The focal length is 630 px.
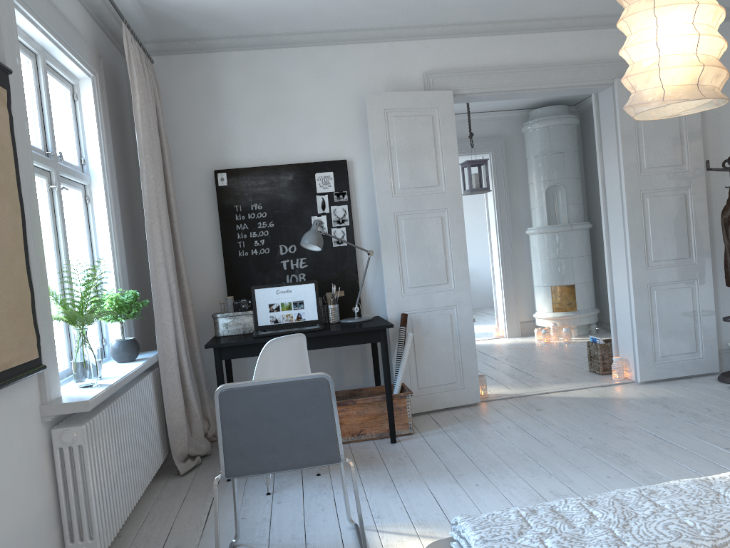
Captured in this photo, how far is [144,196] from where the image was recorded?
3601 millimetres

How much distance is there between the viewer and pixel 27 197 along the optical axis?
2.44 meters

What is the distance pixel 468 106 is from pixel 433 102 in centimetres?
174

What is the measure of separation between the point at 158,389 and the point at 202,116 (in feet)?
6.44

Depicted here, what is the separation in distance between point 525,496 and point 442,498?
39cm

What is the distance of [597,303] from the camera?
8.04 meters

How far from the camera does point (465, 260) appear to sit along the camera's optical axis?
4.70m

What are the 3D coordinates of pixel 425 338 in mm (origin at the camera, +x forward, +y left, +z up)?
(4623, -441, -387)

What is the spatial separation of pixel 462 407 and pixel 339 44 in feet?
9.26

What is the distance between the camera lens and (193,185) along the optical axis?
4.52m

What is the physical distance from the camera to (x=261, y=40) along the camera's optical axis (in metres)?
4.47

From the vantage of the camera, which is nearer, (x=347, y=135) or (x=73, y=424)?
(x=73, y=424)

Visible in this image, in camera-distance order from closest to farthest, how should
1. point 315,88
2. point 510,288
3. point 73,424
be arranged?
point 73,424
point 315,88
point 510,288

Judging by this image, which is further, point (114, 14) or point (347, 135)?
point (347, 135)

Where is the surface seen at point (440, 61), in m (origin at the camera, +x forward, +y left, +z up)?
(4.71, -0.56, 1.67)

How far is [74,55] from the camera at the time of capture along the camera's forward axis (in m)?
3.25

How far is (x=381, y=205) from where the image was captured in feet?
14.8

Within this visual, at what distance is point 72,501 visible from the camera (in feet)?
8.08

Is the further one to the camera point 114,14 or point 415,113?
point 415,113

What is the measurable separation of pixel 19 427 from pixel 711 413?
12.6 ft

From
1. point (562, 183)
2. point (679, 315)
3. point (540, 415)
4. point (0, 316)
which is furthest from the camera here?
point (562, 183)

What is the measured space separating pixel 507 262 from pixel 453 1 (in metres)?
4.21

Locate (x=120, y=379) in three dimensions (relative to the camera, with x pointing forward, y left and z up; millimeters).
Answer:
(2881, 1116, -426)
